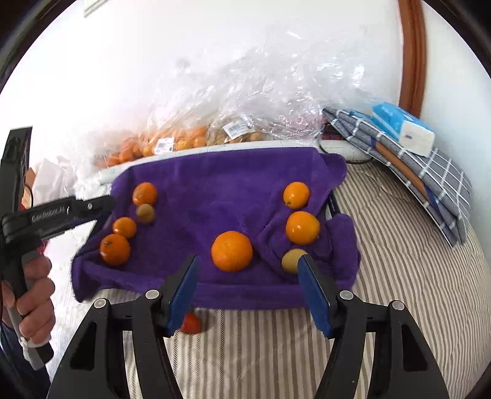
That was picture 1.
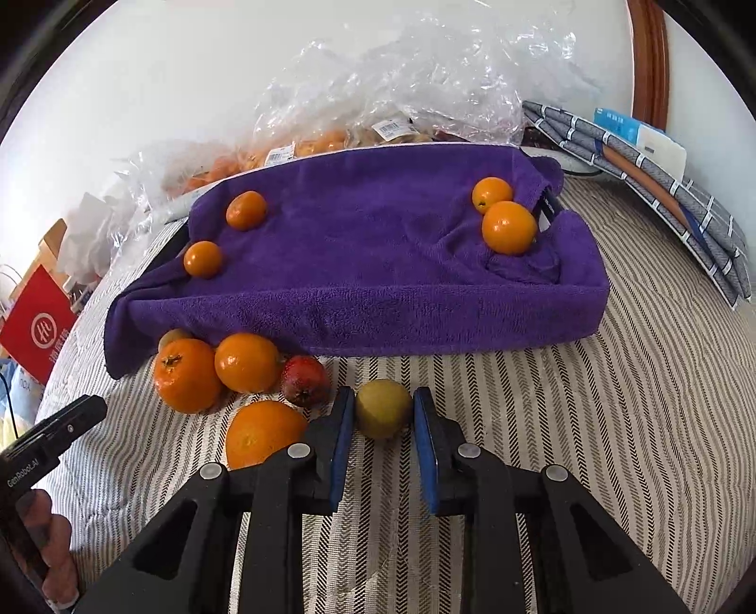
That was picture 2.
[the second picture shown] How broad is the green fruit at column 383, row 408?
Roughly 2.1cm
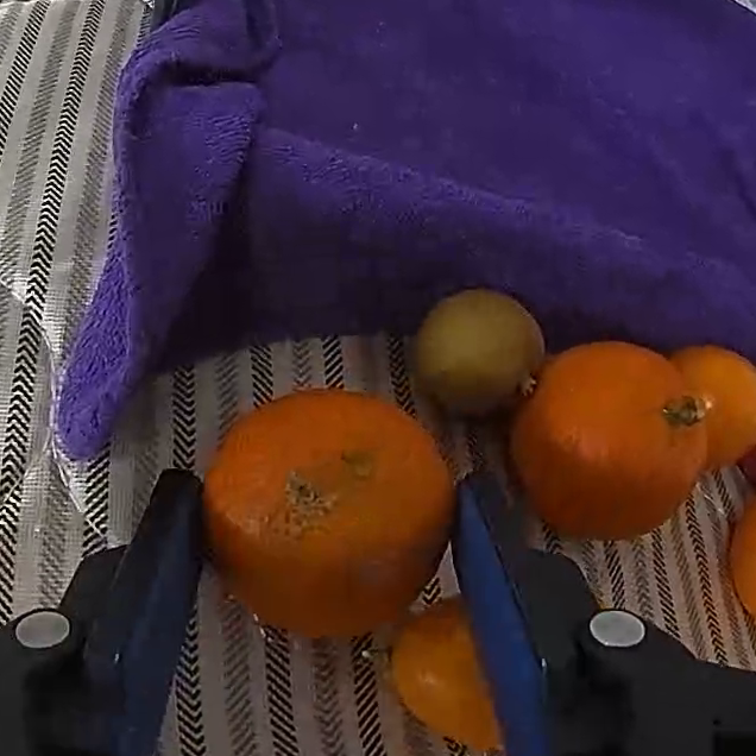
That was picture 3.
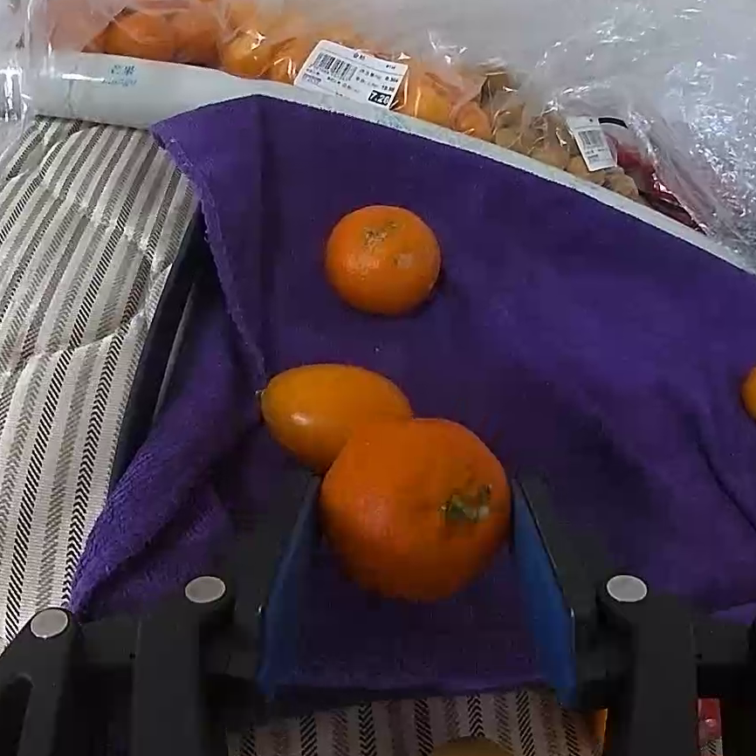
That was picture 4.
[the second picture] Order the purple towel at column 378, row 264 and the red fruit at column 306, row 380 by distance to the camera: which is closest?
The red fruit
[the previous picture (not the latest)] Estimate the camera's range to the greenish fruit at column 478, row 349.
Roughly 14.2cm
